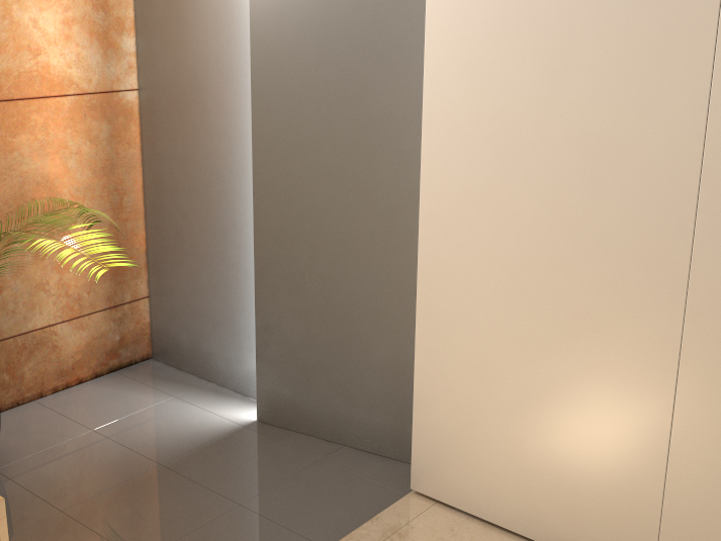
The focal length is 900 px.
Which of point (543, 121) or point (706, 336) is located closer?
point (706, 336)

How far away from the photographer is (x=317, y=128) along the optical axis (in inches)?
119

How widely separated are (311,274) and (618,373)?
120 centimetres

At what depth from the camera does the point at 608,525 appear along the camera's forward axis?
8.23ft

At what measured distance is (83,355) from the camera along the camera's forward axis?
148 inches

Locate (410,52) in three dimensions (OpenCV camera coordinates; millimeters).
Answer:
(155, -684, 2801)

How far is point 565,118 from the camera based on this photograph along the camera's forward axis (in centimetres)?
232

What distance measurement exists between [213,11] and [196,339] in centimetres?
137

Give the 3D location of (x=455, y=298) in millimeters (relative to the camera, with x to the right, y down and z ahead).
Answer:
(280, 83, 2664)

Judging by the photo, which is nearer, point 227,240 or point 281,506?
point 281,506

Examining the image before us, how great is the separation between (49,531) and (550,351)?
1.60 m

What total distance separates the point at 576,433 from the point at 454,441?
420 mm

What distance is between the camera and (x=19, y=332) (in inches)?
138

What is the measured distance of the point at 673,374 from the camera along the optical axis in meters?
2.29

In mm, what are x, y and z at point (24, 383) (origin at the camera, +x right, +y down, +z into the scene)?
(-1349, 455, 3568)

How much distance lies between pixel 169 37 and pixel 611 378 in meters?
2.18

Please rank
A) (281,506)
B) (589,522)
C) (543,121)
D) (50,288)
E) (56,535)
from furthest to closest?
1. (50,288)
2. (281,506)
3. (56,535)
4. (589,522)
5. (543,121)

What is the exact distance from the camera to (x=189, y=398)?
3665mm

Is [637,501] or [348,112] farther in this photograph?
[348,112]

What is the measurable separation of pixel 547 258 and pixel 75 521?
1655mm

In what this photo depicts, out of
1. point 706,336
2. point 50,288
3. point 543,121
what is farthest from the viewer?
point 50,288

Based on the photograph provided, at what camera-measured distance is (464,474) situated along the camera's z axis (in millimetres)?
2785

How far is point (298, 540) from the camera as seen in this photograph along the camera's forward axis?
2722 millimetres
